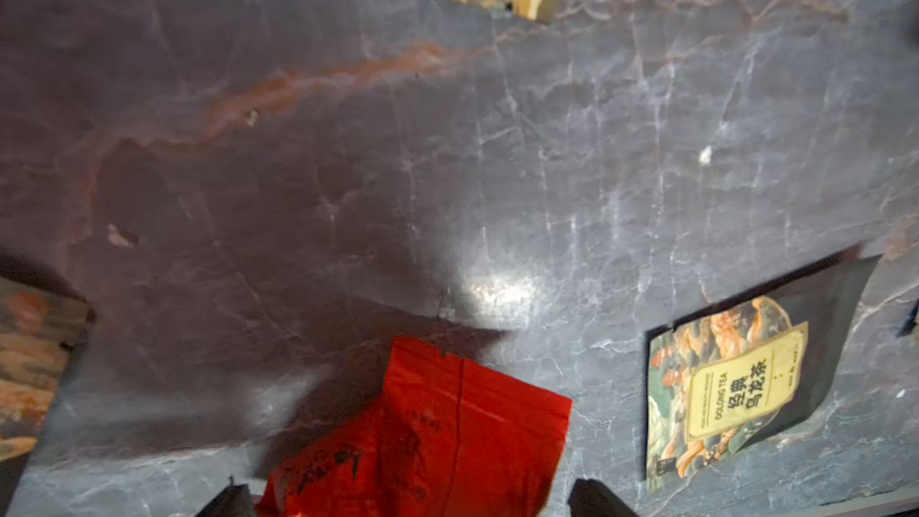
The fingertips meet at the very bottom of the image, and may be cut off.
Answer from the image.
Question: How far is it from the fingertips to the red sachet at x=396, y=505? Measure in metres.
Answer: 0.015

